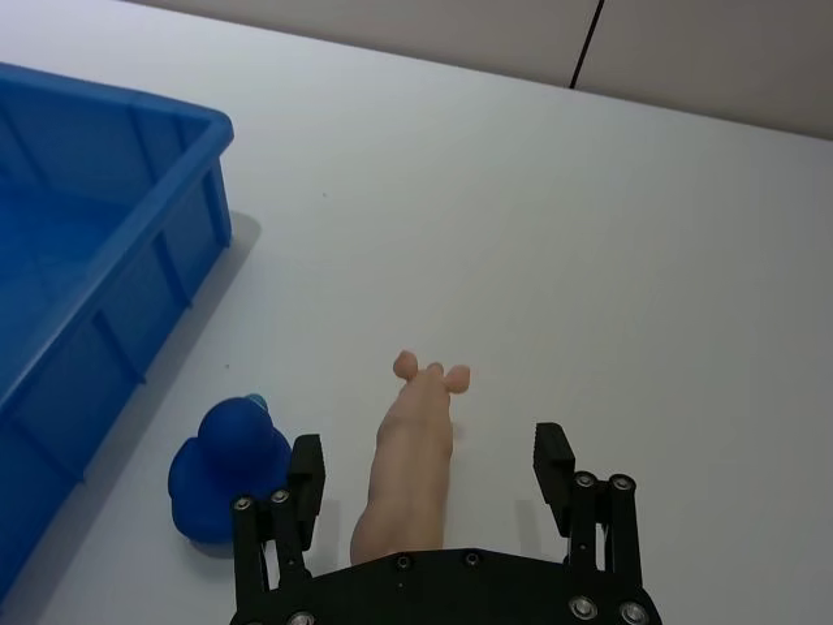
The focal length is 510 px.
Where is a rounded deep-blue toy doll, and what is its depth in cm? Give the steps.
Position in the image: (231, 479)
Edges: (175, 524), (271, 421)
Size in pixels = √((271 - 175)² + (524 - 421)²) = 141 px
Actual size ≈ 4.9 cm
Depth = focal length × actual size / size in pixels = 510 × 4.9 / 141 = 17.7 cm
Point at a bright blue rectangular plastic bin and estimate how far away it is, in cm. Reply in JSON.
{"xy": [122, 306], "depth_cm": 20.5}
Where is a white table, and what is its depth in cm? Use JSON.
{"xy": [677, 261], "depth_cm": 33.8}
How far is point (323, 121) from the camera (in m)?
0.389
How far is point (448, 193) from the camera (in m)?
0.353
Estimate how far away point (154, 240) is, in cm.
21.6
